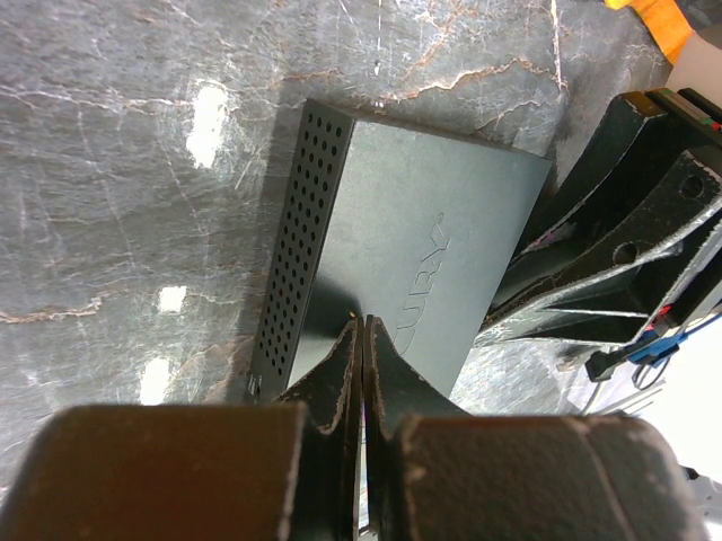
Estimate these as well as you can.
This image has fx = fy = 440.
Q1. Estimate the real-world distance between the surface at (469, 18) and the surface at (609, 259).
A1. Roughly 4.2 inches.

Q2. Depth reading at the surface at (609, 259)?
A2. It's 7.0 inches away.

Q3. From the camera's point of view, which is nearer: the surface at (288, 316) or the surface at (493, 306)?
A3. I'd say the surface at (288, 316).

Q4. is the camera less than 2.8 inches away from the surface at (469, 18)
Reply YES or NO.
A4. NO.

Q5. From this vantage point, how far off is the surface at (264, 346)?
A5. Somewhere near 6.1 inches.

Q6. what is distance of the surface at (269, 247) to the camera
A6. 5.7 inches from the camera.

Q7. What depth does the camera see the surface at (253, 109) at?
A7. 4.7 inches or so.

